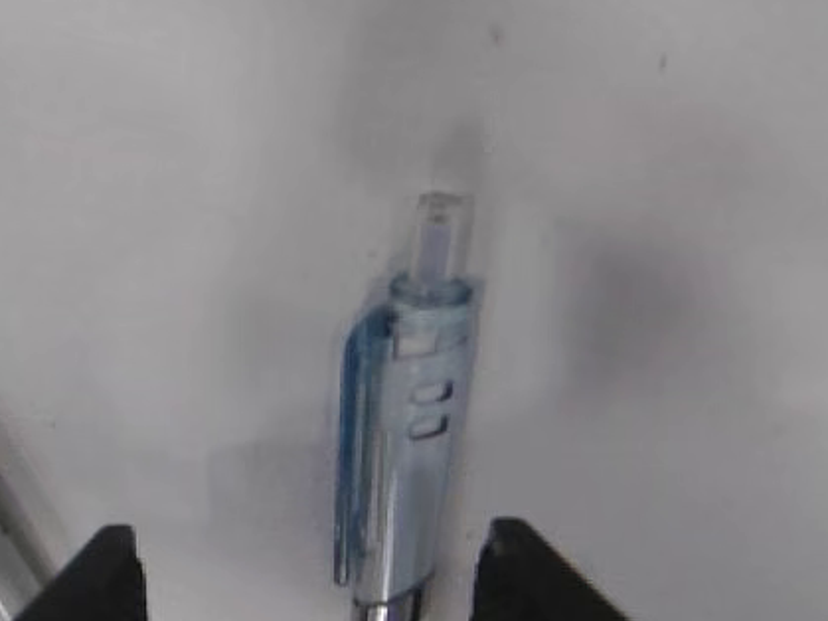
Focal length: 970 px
L/R of the blue pen w.r.t. gripper ... Right
